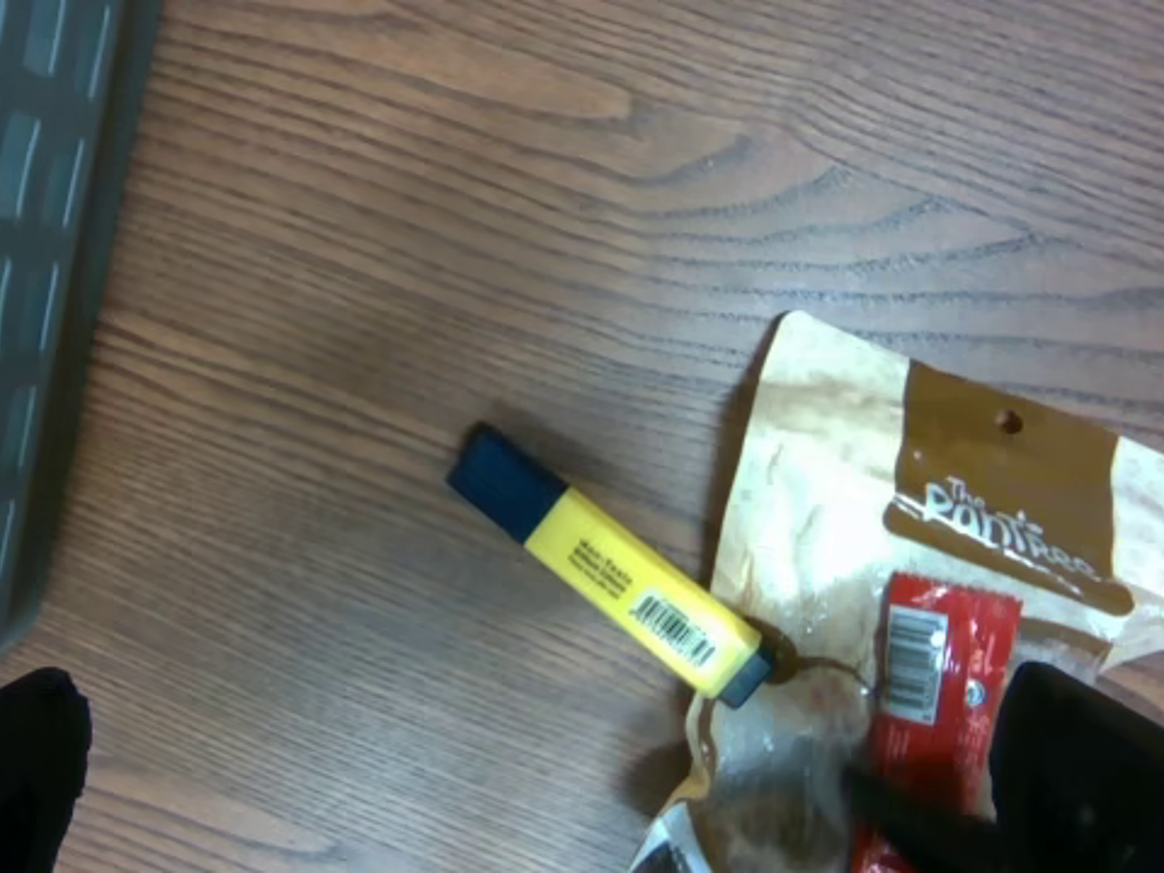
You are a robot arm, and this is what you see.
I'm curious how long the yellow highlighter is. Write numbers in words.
twelve centimetres

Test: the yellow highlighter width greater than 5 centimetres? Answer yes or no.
no

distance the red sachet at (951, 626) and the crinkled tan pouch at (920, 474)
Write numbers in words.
four centimetres

